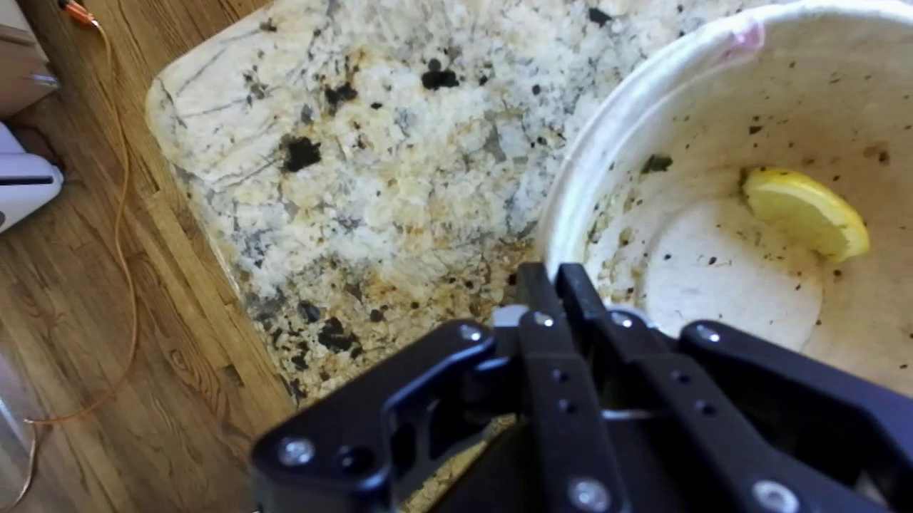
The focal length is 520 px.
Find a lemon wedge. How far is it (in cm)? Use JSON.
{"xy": [806, 213], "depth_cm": 20.4}
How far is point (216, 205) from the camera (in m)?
0.27
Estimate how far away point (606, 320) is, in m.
0.13
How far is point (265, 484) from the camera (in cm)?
7.7
